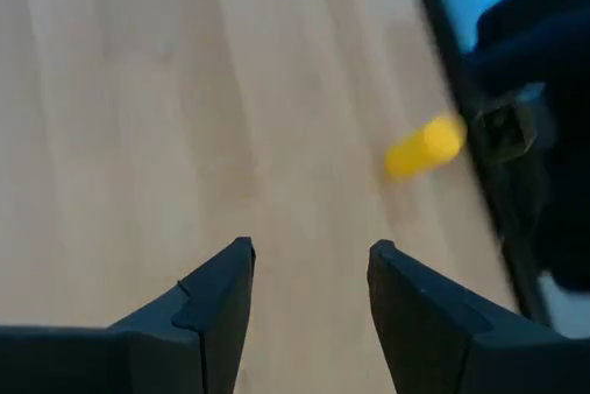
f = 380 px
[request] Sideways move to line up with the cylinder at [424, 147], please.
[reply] Right by 9.6 centimetres.
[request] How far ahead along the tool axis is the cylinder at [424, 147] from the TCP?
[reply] Roughly 16.8 centimetres.
